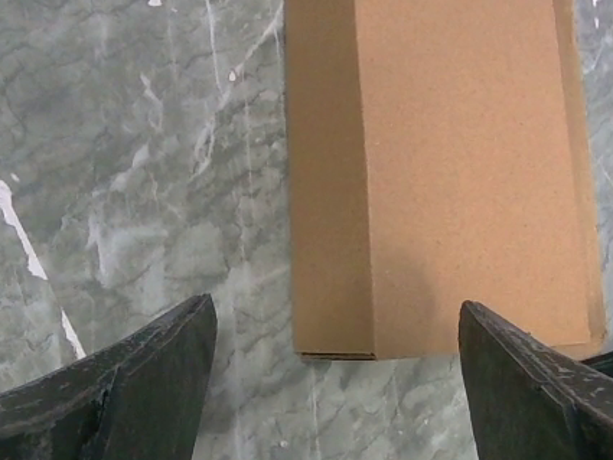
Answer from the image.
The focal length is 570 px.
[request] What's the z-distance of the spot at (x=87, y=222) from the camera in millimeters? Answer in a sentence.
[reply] The scene depth at the spot at (x=87, y=222) is 176 millimeters.
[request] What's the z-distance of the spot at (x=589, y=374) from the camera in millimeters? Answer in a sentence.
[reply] The scene depth at the spot at (x=589, y=374) is 92 millimeters.
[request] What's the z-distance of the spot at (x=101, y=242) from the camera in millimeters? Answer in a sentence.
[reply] The scene depth at the spot at (x=101, y=242) is 177 millimeters.
